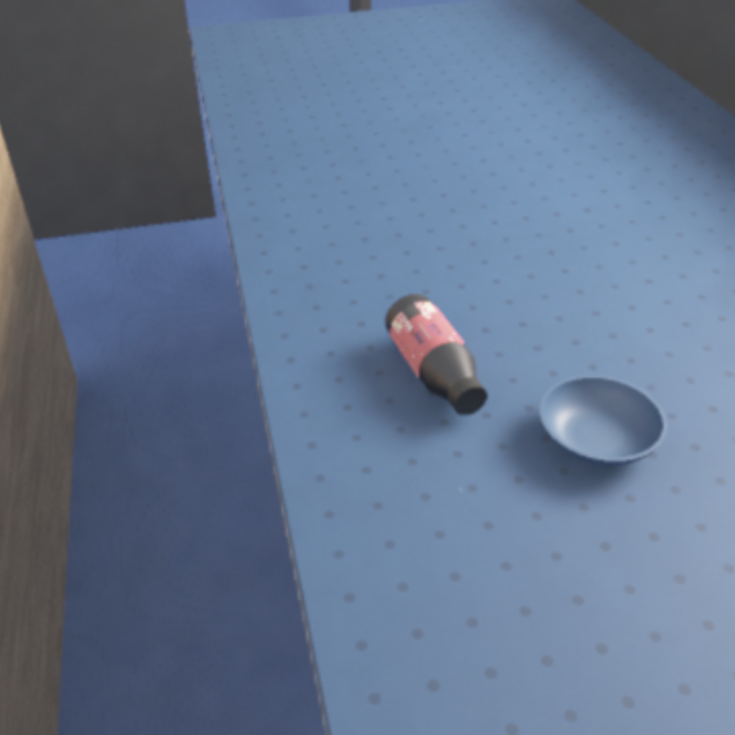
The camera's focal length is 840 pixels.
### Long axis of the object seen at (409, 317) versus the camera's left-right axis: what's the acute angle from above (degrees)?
69

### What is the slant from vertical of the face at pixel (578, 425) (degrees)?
88

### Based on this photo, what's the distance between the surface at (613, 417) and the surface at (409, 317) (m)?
0.189

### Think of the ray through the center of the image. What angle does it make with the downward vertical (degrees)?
50

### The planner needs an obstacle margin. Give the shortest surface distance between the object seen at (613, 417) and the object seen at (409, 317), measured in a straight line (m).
0.042

